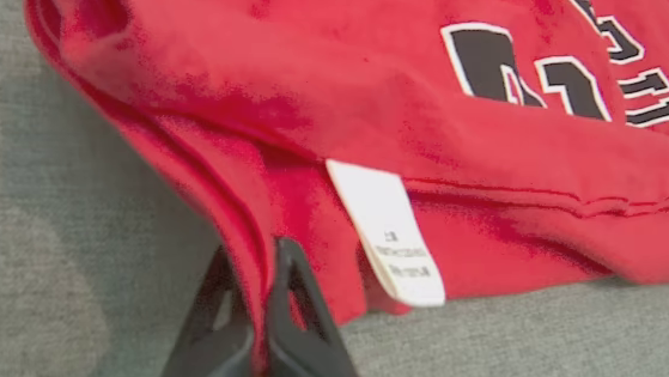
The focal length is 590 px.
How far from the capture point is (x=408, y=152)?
15.4cm

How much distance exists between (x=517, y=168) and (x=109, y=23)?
125mm

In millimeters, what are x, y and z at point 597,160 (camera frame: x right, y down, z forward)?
(90, -9, 222)

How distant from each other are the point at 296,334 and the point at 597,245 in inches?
6.19

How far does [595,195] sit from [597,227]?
11 mm

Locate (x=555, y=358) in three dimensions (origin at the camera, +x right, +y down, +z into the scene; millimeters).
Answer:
(69, 54, 196)

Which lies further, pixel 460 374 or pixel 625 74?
pixel 625 74

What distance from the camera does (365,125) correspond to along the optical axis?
0.461 feet

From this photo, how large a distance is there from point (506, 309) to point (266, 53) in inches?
4.53

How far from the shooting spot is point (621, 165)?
23.2 cm

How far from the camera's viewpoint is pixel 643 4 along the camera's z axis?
1.088ft

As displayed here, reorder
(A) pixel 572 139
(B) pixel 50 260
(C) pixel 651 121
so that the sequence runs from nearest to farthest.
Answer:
(B) pixel 50 260
(A) pixel 572 139
(C) pixel 651 121

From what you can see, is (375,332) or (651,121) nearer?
(375,332)

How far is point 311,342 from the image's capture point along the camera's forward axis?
0.080m

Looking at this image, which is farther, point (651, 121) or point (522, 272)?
point (651, 121)

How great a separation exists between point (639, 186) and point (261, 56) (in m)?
0.176

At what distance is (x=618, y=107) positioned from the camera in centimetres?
26.1

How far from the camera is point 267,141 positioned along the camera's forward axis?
127 millimetres

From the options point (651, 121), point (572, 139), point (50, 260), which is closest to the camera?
point (50, 260)

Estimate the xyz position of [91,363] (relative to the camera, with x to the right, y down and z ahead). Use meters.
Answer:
(-0.047, 0.034, 0.107)

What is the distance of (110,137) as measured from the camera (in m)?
0.126

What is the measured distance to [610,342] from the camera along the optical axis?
219 millimetres

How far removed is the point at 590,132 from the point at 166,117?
0.547ft
